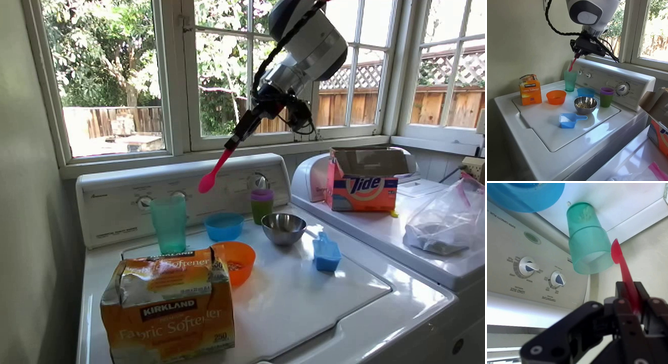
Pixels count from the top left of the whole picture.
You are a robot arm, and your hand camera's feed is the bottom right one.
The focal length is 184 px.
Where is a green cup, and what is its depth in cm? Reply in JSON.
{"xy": [590, 242], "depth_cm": 34.3}
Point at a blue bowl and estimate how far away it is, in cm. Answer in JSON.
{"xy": [527, 201], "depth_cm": 33.4}
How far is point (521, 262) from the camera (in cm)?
36.0
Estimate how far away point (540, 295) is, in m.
0.420
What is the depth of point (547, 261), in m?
0.429
